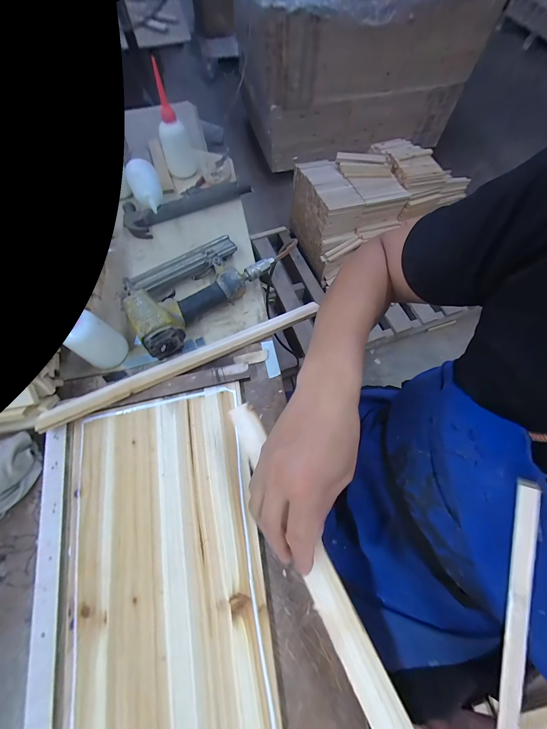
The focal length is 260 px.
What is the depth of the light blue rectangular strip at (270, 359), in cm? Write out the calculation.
Edges: (266, 340), (275, 377)
True size ≈ 6.1 cm
Size in the image = sqrt((275 - 266)^2 + (377 - 340)^2) = 38 px
Distance = focal length * true size / size in the image = 260 * 6.1 / 38 = 41.7 cm
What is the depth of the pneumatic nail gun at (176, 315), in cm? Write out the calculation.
Edges: (130, 323), (274, 259)
True size ≈ 27.2 cm
Size in the image = sqrt((274 - 130)^2 + (323 - 259)^2) = 158 px
Distance = focal length * true size / size in the image = 260 * 27.2 / 158 = 44.8 cm
